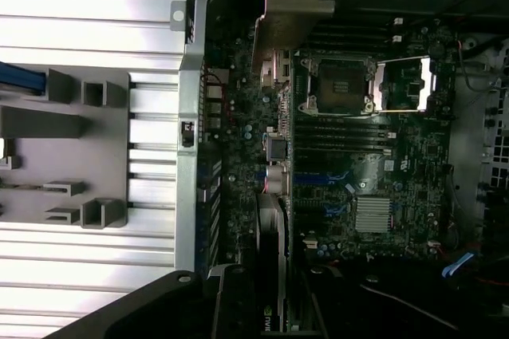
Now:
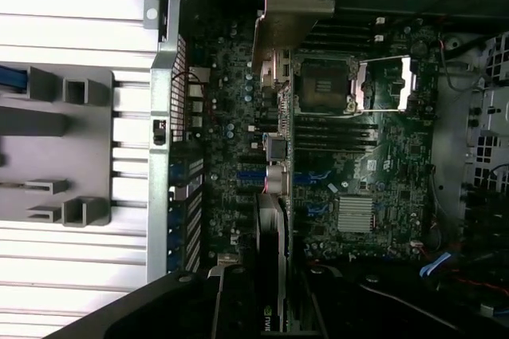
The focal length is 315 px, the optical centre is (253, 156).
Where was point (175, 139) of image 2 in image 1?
[199, 140]
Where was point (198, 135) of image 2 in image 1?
[216, 136]
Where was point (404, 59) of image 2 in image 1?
[423, 59]
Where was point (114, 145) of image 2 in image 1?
[131, 147]
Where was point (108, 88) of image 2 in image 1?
[125, 90]
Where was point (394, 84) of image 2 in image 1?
[411, 84]
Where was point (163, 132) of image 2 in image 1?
[190, 133]
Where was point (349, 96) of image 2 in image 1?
[366, 96]
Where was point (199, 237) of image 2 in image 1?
[217, 238]
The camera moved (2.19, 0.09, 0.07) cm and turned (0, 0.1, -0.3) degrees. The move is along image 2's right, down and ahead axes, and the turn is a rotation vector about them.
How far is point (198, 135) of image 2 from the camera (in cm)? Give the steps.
Same point in image 1: (216, 136)
Lens distortion: small
With the camera's turn undone = (216, 136) rotated by (0, -0.1, 0.3) degrees = (216, 136)
Disparity in x = 216 − 198 = 18 px
Pixels from centre = 216 − 253 = -37 px
Depth = (focal length × move right − pixels from centre × move ahead) / disparity = (315 × 2.19 − (-37) × 0.07) / 18 = (689.85 − (-2.59)) / 18 = 692.44 / 18 = 38.5 cm
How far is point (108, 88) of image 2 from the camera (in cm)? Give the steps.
Same point in image 1: (125, 90)
Lens distortion: small
With the camera's turn undone = (125, 90) rotated by (0, -0.1, 0.3) degrees = (125, 89)
Disparity in x = 125 − 108 = 17 px
Pixels from centre = 125 − 253 = -128 px
Depth = (focal length × move right − pixels from centre × move ahead) / disparity = (315 × 2.19 − (-128) × 0.07) / 17 = (689.85 − (-8.96)) / 17 = 698.81 / 17 = 41.1 cm
